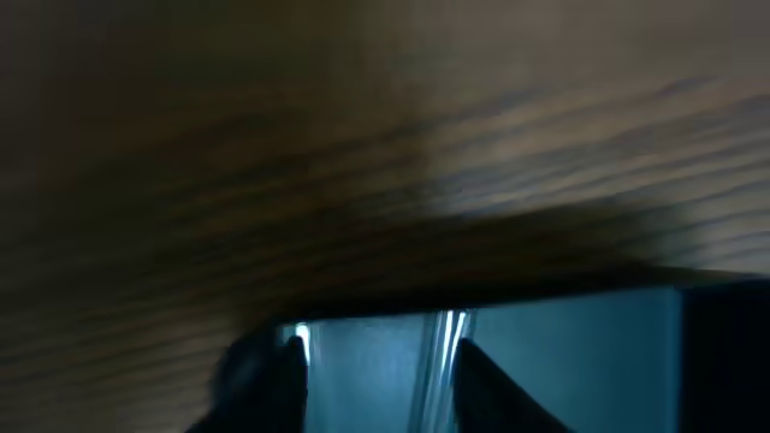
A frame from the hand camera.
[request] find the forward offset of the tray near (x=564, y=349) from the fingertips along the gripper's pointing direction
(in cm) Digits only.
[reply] 5.5
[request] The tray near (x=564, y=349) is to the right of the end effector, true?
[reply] yep
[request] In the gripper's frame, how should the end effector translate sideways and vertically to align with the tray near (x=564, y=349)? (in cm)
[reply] right by 7.5 / down by 4.7
